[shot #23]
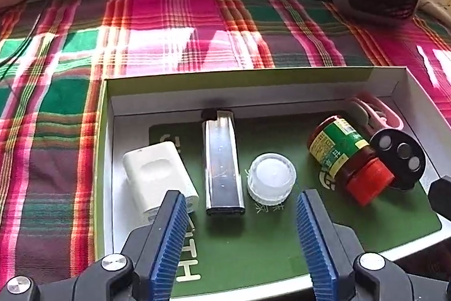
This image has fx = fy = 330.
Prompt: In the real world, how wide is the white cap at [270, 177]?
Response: I'd say 28 millimetres.

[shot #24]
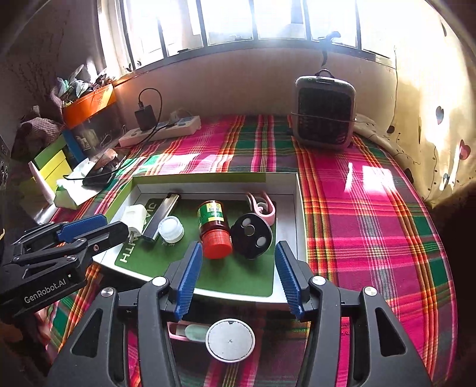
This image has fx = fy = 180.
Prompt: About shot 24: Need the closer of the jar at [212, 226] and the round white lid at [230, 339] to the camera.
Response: The nearer one is the round white lid.

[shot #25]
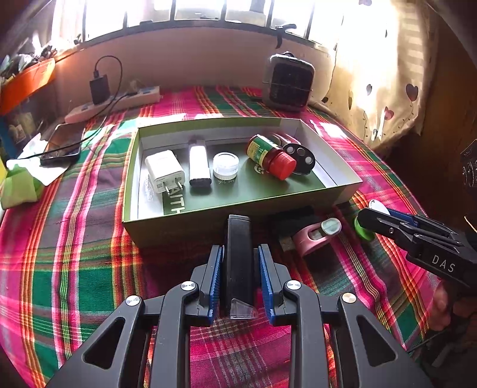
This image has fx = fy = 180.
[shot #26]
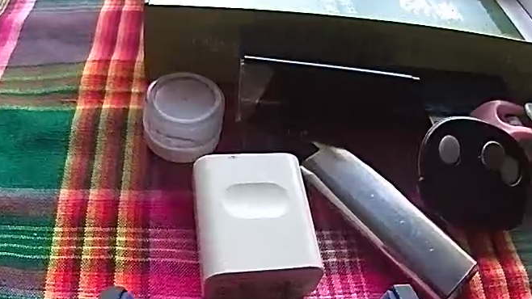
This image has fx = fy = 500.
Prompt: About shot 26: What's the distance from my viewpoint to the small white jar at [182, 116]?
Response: Looks like 160 millimetres.

